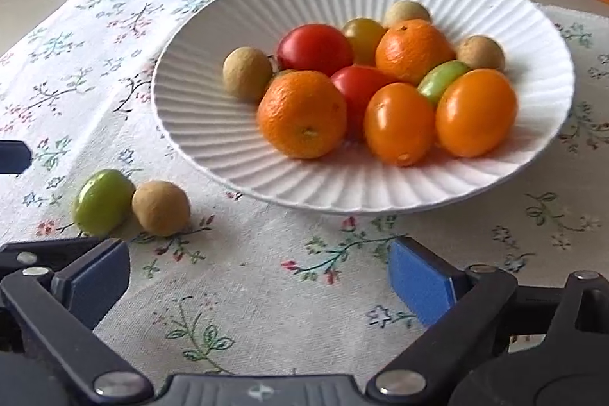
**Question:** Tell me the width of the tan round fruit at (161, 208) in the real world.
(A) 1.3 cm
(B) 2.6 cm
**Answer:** (B) 2.6 cm

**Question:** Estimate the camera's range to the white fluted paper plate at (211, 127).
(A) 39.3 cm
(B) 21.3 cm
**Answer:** (B) 21.3 cm

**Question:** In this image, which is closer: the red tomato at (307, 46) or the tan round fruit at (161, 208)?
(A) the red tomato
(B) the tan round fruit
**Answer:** (B) the tan round fruit

